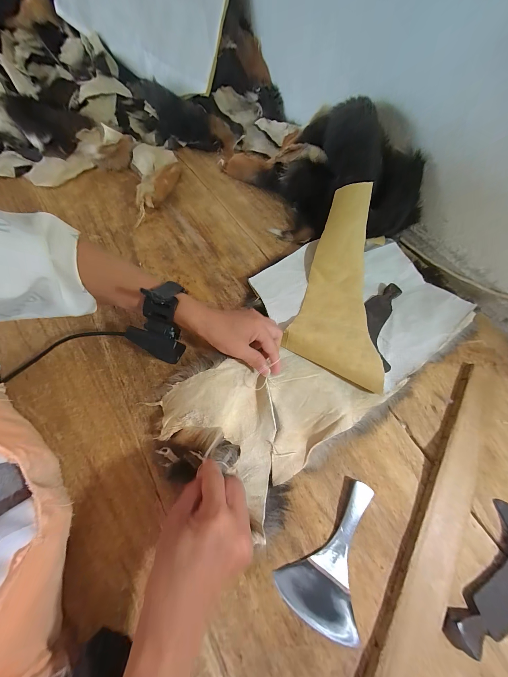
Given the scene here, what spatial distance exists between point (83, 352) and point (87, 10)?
84.9 centimetres

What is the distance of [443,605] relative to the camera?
230 millimetres

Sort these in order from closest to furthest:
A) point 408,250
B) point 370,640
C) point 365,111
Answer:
1. point 370,640
2. point 365,111
3. point 408,250

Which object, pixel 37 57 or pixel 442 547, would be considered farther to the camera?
pixel 37 57

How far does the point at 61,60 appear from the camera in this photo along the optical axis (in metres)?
0.479

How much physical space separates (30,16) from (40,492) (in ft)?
2.862

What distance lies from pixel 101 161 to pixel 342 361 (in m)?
0.597

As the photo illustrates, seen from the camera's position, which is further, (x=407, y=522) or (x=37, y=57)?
(x=37, y=57)

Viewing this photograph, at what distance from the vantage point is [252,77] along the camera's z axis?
0.561 m

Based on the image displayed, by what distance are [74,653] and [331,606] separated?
0.790 feet

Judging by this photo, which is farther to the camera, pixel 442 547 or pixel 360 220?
pixel 360 220

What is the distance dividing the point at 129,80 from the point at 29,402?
709mm

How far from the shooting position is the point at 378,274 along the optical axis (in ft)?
1.351

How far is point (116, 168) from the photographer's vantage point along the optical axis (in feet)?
1.561

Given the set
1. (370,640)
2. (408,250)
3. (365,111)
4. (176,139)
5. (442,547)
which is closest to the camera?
(370,640)

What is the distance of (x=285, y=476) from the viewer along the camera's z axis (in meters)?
0.256

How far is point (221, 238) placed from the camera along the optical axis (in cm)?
43.7

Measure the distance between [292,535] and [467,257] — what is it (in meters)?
0.505

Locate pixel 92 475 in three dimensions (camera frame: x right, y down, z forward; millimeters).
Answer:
(-188, 160, 264)

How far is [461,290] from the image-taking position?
0.418m

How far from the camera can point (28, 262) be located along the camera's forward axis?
21.7 cm

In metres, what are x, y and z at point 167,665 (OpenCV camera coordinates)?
(-0.053, 0.200, 0.138)

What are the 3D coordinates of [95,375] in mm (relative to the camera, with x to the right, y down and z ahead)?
(-218, 51, 310)
